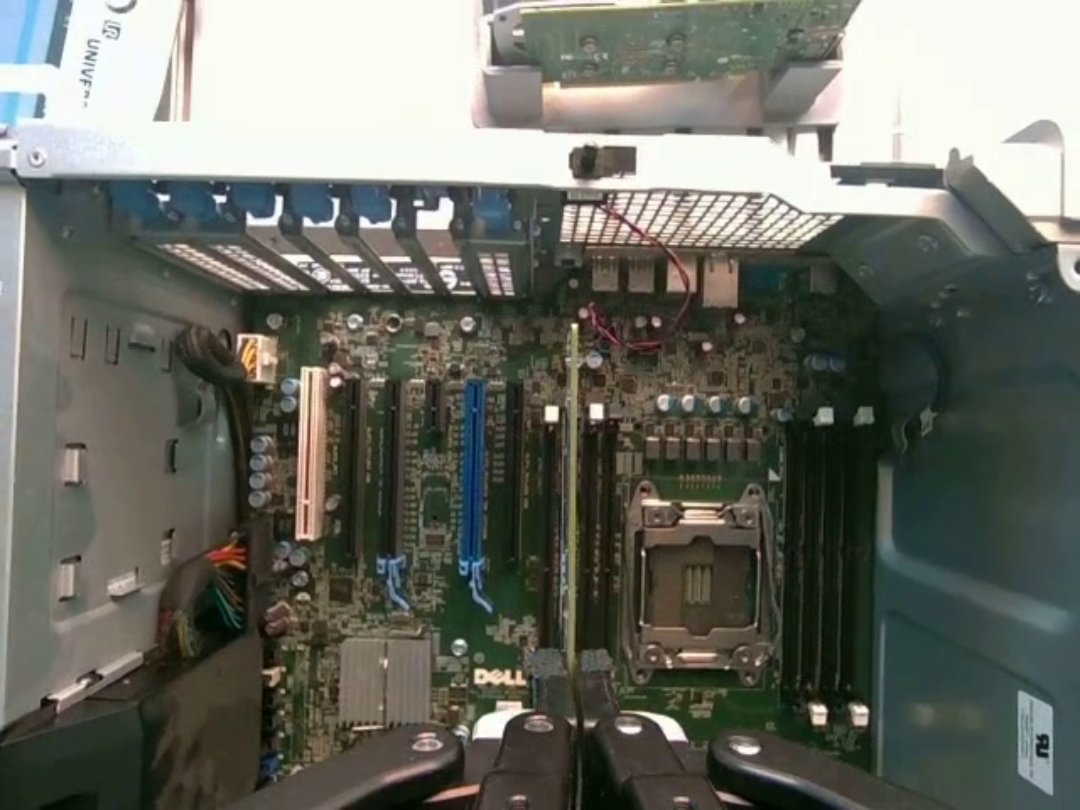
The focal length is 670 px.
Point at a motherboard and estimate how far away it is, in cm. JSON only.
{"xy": [496, 481], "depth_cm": 34.2}
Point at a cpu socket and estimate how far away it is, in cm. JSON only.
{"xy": [699, 606], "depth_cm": 33.8}
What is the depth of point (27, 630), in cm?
20.3
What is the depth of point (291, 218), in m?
0.235
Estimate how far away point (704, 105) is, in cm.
35.5
